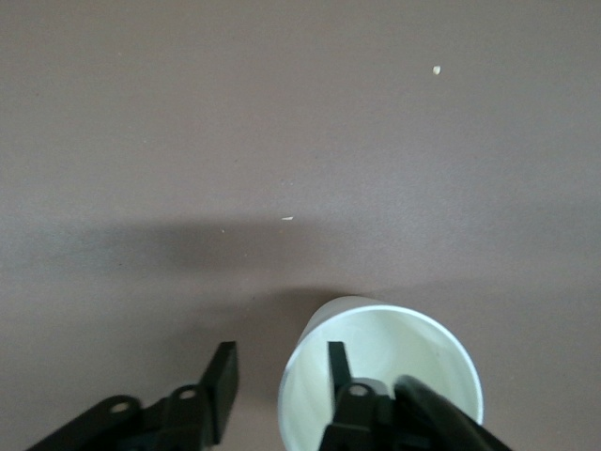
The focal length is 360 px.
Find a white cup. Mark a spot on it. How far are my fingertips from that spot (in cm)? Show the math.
Where the fingertips would meet: at (278, 359), depth ≈ 16.4 cm
White cup: at (392, 342), depth ≈ 19.4 cm
Ahead = object depth - fingertip depth = 19.4 - 16.4 = 3.0 cm
Right of the fingertips ≈ 5.9 cm
Down from the fingertips ≈ 0.2 cm
Distance = sqrt(ahead^2 + right^2 + down^2) = sqrt(3.0^2 + 5.9^2 + 0.2^2) = 6.6 cm
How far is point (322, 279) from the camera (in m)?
0.214
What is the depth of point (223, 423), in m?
0.139
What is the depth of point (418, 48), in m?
0.218
